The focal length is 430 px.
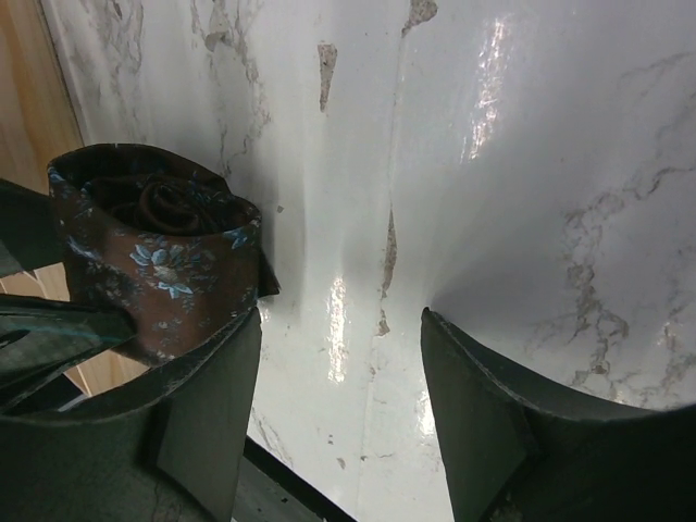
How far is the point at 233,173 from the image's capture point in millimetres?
183

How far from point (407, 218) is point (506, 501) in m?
0.086

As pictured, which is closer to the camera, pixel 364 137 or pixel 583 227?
pixel 583 227

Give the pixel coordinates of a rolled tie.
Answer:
(163, 261)

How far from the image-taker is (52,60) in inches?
9.13

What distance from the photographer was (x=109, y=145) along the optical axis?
18.4 centimetres

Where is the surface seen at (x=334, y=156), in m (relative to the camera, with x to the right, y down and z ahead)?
(-0.004, -0.036, 0.146)

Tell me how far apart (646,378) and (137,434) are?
12.4 centimetres

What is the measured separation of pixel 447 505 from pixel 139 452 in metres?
0.172

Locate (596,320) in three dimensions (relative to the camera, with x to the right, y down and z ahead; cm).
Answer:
(6.9, 1.6, 11.6)

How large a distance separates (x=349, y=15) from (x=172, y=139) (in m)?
0.116

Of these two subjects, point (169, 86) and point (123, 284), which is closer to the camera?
point (123, 284)

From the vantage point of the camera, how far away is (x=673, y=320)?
0.104 metres

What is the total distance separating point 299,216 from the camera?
17.0 centimetres

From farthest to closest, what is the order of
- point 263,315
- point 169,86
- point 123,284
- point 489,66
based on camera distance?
point 263,315
point 169,86
point 123,284
point 489,66

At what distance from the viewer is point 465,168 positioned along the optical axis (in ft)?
0.393

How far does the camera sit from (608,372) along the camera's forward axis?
12.0 centimetres

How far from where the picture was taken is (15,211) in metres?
0.206
